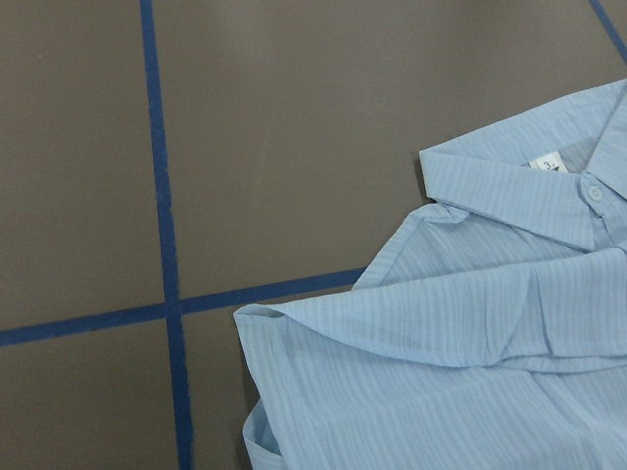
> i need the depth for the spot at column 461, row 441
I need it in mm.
262 mm
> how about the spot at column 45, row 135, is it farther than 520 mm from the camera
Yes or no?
no
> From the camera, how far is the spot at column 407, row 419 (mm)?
264 mm
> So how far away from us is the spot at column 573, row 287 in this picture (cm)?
29.9 cm
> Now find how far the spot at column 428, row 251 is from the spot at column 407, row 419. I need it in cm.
10.9 cm
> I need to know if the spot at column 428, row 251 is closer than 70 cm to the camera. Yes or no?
yes
